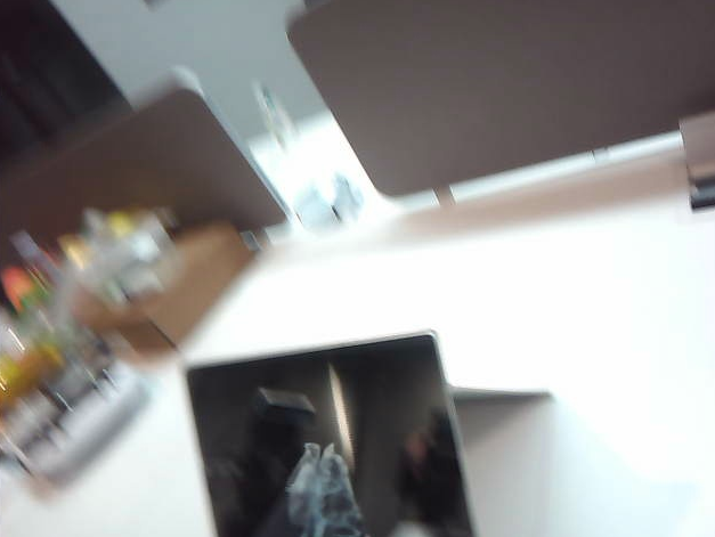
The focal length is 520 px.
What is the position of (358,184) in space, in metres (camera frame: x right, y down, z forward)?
(0.002, -0.167, 1.026)

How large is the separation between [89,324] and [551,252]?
747 mm

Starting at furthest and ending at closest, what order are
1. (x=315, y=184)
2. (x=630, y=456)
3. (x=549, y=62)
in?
(x=315, y=184) > (x=549, y=62) > (x=630, y=456)

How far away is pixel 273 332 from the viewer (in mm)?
751

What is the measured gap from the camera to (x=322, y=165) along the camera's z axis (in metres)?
1.234

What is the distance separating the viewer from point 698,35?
1.669 ft

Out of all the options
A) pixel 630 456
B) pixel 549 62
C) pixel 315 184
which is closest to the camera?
pixel 630 456

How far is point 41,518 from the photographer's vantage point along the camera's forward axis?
66.6 cm

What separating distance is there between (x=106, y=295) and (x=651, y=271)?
0.754 m

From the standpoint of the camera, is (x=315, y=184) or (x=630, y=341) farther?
(x=315, y=184)

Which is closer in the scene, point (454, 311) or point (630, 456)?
point (630, 456)

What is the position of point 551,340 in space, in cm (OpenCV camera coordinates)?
(17.8, 6.6, 47.6)

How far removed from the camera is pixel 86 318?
0.887 m

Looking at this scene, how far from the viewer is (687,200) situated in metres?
0.532

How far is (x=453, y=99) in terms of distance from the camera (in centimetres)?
64.7

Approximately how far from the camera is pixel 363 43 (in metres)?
0.644

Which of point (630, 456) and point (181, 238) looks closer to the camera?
point (630, 456)

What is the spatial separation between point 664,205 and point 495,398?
283 millimetres

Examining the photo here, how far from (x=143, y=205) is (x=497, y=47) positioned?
716mm

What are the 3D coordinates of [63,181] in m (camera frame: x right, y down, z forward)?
(-0.576, -0.170, 1.028)

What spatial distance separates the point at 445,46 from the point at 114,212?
74.3cm

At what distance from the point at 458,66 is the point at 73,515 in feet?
2.342

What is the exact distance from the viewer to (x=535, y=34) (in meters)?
0.563
